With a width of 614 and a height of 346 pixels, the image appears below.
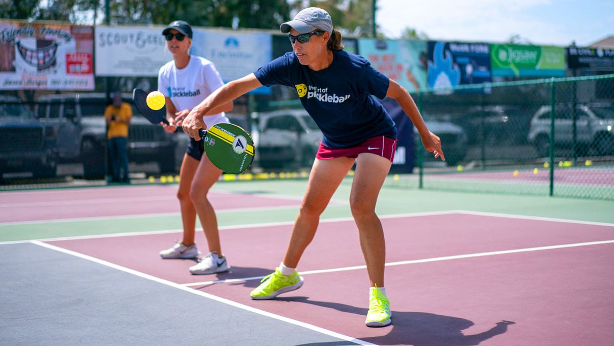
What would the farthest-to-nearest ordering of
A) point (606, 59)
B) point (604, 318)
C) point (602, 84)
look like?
point (606, 59) → point (602, 84) → point (604, 318)

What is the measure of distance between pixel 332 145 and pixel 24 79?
1327 centimetres

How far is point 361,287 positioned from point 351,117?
1588 mm

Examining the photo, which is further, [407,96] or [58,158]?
[58,158]

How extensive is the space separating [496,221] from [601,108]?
373 inches

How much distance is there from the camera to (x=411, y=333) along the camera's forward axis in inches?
169

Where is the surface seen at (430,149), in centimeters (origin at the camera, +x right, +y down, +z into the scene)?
(86, -16, 480)

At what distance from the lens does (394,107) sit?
16422mm

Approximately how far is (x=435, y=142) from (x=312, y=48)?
3.49 ft

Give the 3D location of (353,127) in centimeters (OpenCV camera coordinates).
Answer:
(33, -32, 488)

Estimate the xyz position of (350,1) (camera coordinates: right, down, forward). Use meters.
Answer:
(3.31, -13.12, 52.53)

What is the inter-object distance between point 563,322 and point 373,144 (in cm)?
171

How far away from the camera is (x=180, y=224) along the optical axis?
383 inches

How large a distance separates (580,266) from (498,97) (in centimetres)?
1727

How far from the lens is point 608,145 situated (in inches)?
624

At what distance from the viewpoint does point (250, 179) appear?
62.3ft

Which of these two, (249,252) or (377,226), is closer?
(377,226)

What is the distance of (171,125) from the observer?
6.22m

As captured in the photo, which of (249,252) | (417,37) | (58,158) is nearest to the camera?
(249,252)

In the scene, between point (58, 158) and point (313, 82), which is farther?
point (58, 158)

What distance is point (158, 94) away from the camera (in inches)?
236

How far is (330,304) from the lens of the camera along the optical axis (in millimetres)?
5109

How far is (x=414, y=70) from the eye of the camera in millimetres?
21562
